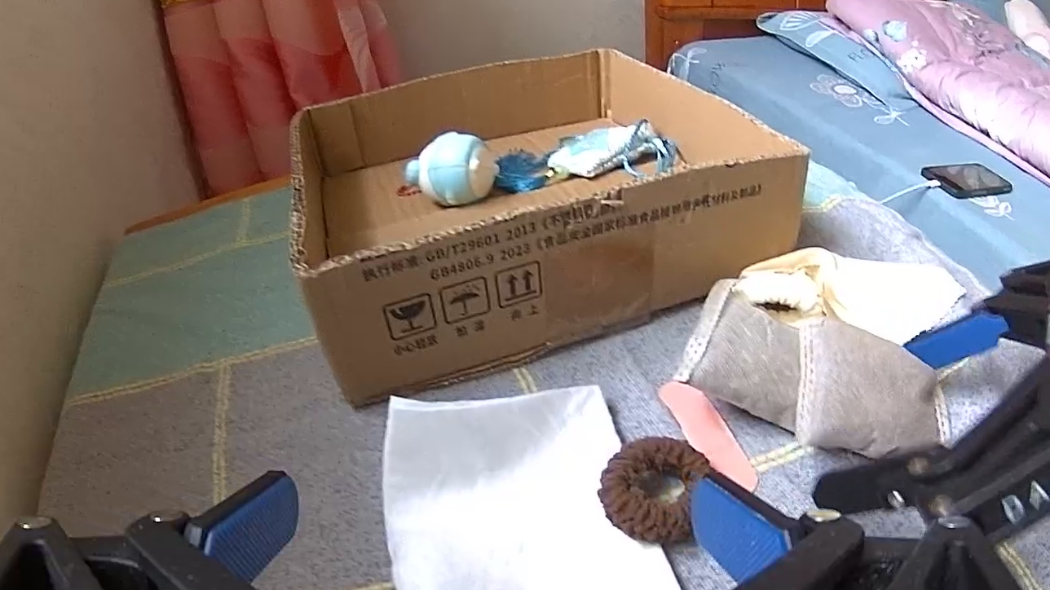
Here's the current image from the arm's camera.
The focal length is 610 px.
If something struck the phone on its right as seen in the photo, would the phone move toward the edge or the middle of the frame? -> the middle
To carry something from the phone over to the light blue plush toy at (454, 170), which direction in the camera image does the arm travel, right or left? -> left
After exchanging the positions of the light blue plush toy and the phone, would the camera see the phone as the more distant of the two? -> no
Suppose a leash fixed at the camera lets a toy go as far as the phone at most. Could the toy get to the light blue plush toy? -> yes
